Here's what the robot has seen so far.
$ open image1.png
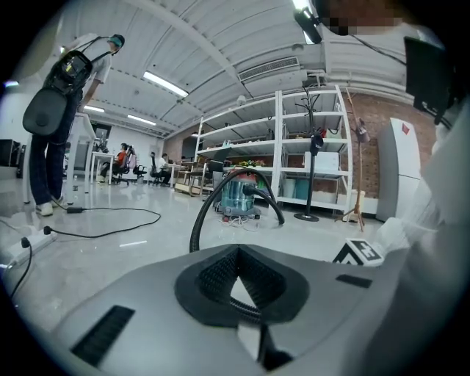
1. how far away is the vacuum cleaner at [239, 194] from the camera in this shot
0.9 m
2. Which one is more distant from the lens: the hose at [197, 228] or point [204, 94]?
point [204, 94]
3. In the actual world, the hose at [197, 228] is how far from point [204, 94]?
3.9 m
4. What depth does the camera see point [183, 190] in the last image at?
2.2 m
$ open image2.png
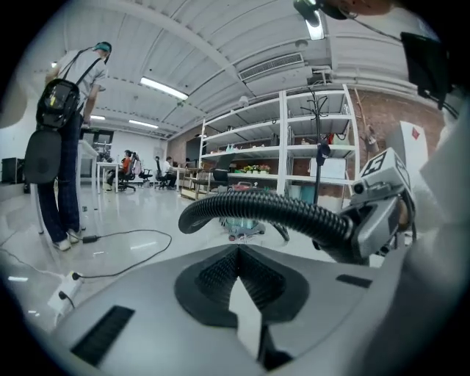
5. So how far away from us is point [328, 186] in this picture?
1.7 m
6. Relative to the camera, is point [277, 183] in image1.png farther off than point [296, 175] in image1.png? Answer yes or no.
no
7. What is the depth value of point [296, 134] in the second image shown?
1.8 m
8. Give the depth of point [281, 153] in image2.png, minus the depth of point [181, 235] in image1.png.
1.0 m
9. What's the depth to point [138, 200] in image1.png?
1.1 m
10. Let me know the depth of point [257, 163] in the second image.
2.4 m
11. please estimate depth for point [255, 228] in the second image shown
0.9 m
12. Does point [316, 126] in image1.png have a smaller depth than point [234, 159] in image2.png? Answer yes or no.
yes
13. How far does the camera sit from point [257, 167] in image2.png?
2.0 m
